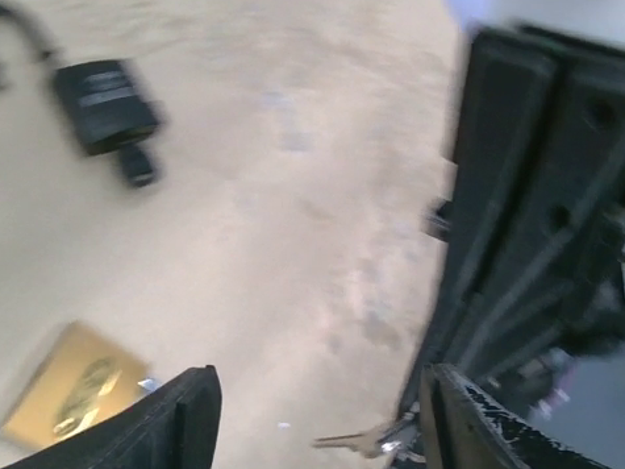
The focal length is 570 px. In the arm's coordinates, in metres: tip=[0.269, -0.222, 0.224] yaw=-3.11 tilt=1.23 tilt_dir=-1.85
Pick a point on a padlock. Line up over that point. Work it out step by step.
Padlock: at (112, 117)
Where the gripper would land: (71, 412)
Gap right in the picture ≈ -0.006 m (measured in the arm's xy plane; from this camera angle, the point appears right of the landing spot)
Gap up in the picture ≈ 0.171 m
Picture right, in the arm's axes = (cos(yaw), sin(yaw)) = (cos(-3.11), sin(-3.11)) = (-1.000, -0.032)
Picture up, in the arm's axes = (-sin(yaw), cos(yaw)) = (0.032, -1.000)
Move = gap right × picture right + gap up × picture up = -0.006 × (-1.000, -0.032) + 0.171 × (0.032, -1.000) = (0.011, -0.171) m
Goal = tip + move = (0.269, -0.222) + (0.011, -0.171) = (0.280, -0.393) m
Distance to move = √(0.011² + (-0.171)²) = 0.171 m
Already lined up (within 0.02 m)? 0.171 ≥ 0.02, so no
